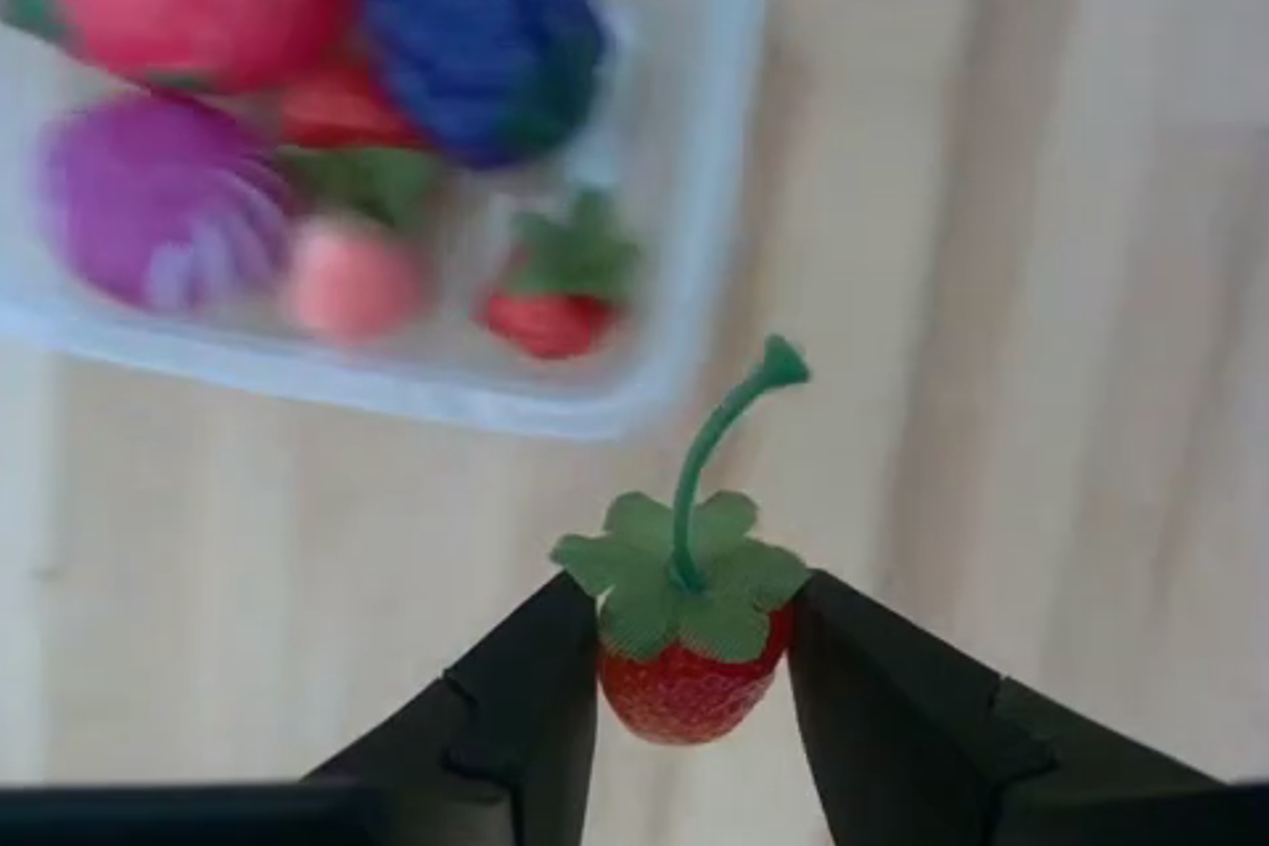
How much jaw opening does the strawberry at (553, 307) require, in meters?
0.026 m

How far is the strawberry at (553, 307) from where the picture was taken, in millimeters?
192 mm

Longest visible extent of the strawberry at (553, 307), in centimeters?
4.1 cm

